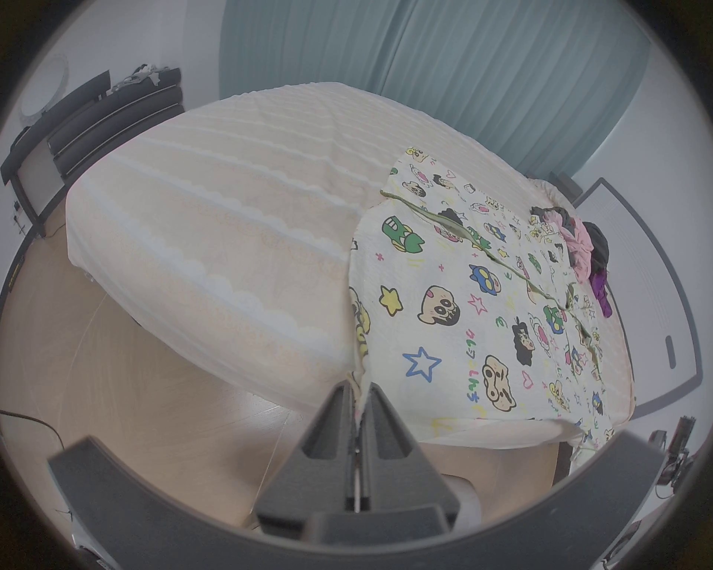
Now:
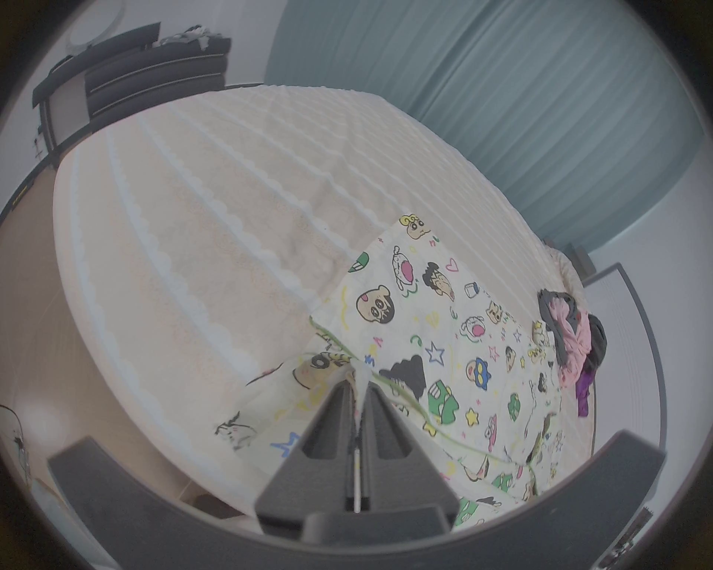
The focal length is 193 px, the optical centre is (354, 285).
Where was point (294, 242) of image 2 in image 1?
[330, 180]
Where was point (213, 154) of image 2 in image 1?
[233, 142]
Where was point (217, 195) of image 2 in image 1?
[255, 162]
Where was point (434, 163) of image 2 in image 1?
[406, 124]
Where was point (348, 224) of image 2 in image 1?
[362, 167]
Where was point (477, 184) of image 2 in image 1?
[449, 135]
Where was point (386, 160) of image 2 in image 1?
[368, 126]
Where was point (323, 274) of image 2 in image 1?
[360, 195]
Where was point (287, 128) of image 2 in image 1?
[280, 118]
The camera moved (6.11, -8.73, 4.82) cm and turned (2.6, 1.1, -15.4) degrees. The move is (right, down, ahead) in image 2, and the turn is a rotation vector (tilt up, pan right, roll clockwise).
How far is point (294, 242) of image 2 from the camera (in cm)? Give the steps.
Match in image 1: (330, 180)
Lens distortion: too large to triangulate
Depth ≈ 19.1 cm
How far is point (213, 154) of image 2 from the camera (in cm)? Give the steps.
Match in image 1: (233, 142)
Lens distortion: too large to triangulate
Depth ≈ 19.8 cm
